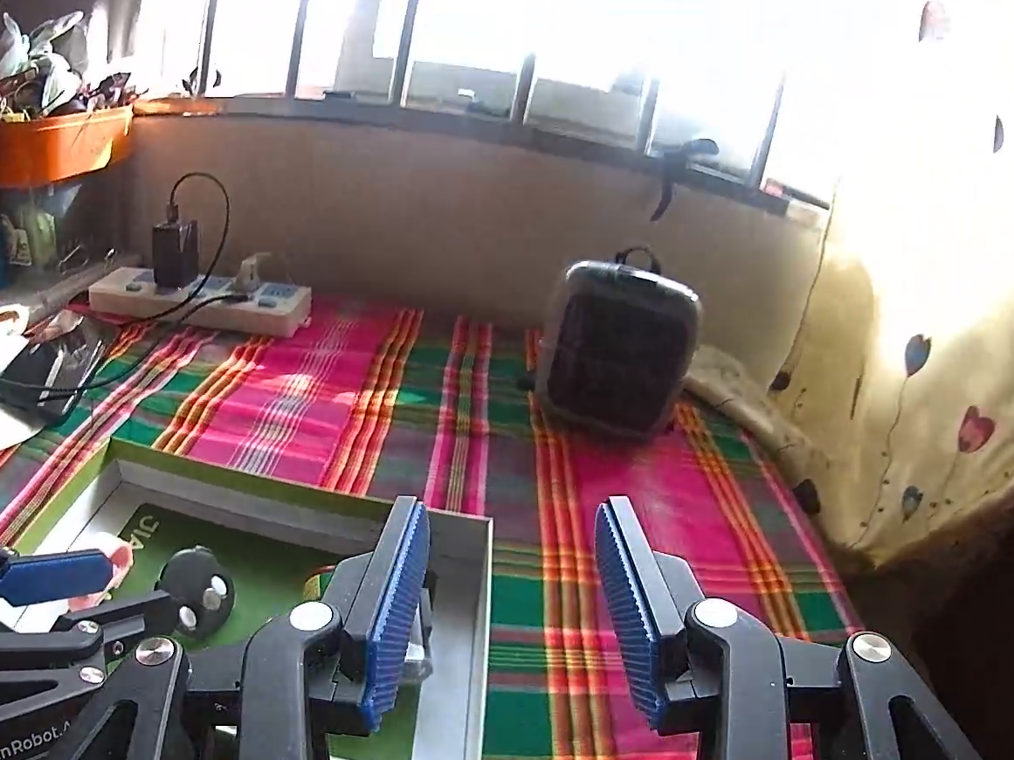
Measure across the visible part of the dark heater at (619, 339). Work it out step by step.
Real size ≈ 11.5 cm
Opposite edges: (549, 317), (690, 361)
Size in pixels = sqrt((690 - 549)^2 + (361 - 317)^2) = 148 px
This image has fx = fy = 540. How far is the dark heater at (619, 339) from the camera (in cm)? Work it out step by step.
Distance from the camera = focal length * real size / size in pixels = 540 * 11.5 / 148 = 42.0 cm
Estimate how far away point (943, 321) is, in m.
0.41
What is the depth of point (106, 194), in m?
0.55
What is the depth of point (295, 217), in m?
0.59
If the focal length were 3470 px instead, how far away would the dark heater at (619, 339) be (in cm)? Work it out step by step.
Distance from the camera = focal length * real size / size in pixels = 3470 * 11.5 / 148 = 269.6 cm
